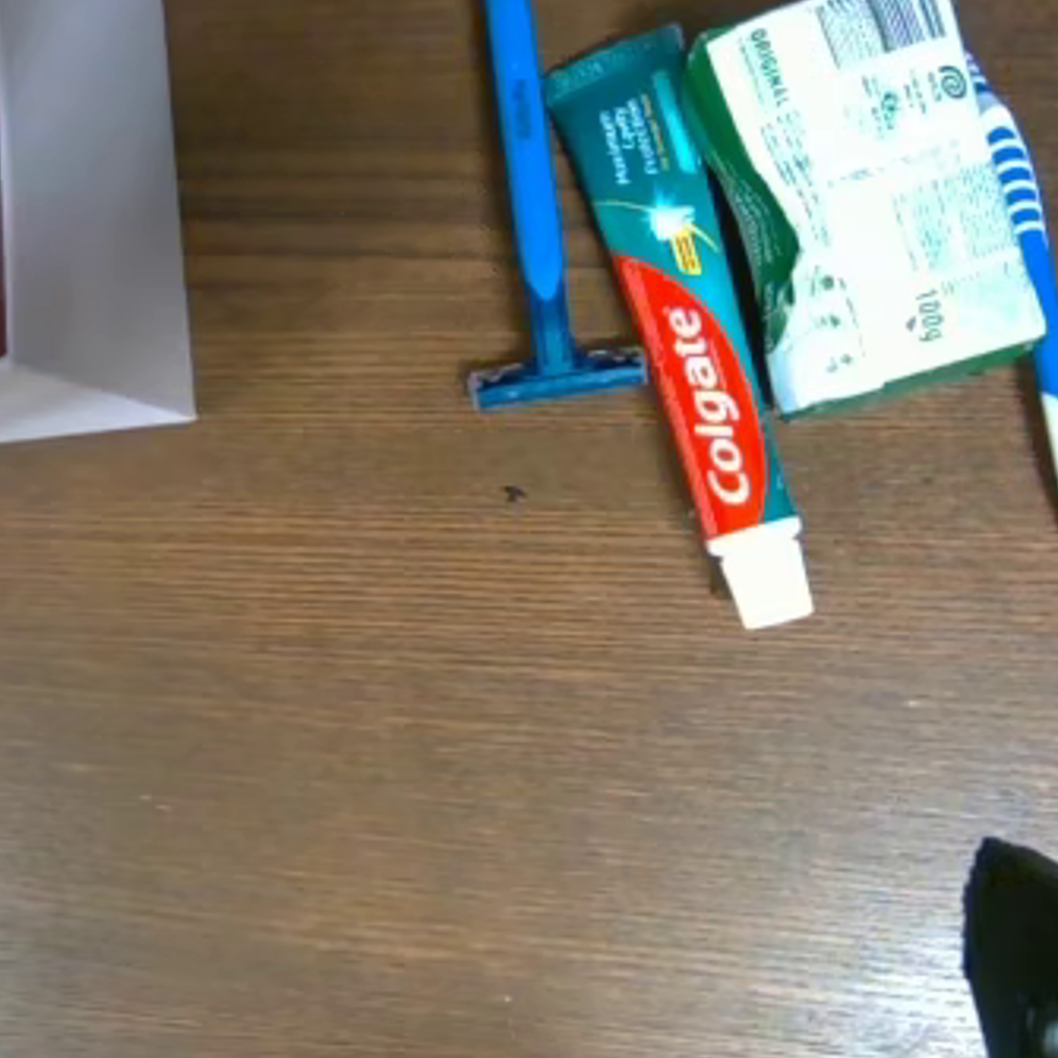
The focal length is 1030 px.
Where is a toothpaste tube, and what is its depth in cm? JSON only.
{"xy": [611, 93], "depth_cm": 24.8}
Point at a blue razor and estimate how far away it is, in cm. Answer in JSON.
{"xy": [570, 371], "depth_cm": 24.8}
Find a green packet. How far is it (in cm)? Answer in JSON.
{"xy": [829, 86], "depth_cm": 21.7}
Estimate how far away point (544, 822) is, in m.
0.260
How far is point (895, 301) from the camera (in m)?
0.216
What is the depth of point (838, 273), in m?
0.218
